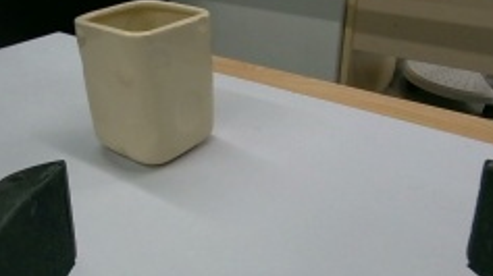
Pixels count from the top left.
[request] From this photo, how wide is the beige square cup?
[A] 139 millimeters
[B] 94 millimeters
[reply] [B] 94 millimeters
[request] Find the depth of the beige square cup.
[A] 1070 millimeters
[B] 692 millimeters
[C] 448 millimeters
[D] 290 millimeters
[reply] [D] 290 millimeters
